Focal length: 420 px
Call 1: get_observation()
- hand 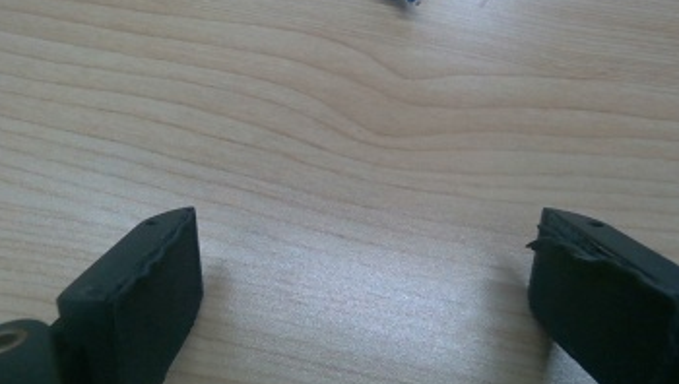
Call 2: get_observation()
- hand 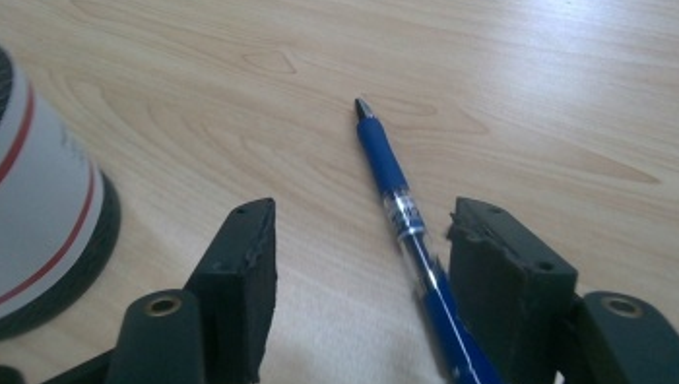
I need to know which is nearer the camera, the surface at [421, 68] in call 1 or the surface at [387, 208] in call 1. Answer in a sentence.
Weighing the surface at [421, 68] in call 1 against the surface at [387, 208] in call 1 for camera distance, the nearer is the surface at [387, 208] in call 1.
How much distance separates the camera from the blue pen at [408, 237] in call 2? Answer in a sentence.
Relative to the camera, the blue pen at [408, 237] in call 2 sits at a depth of 15.8 cm.
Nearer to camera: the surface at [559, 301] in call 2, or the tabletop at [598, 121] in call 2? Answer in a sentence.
Looking at the surface at [559, 301] in call 2 and the tabletop at [598, 121] in call 2, the camera sits closer to the surface at [559, 301] in call 2.
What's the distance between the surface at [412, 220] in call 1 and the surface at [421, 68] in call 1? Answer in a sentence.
Measured in 3D, the distance from the surface at [412, 220] in call 1 to the surface at [421, 68] in call 1 is 5.6 cm.
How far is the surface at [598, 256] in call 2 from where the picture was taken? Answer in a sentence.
The range from the camera to the surface at [598, 256] in call 2 is 16.1 cm.
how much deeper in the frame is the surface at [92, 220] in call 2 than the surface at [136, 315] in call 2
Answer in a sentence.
Along the optical axis, the surface at [92, 220] in call 2 is offset behind the surface at [136, 315] in call 2 by 8.6 cm.
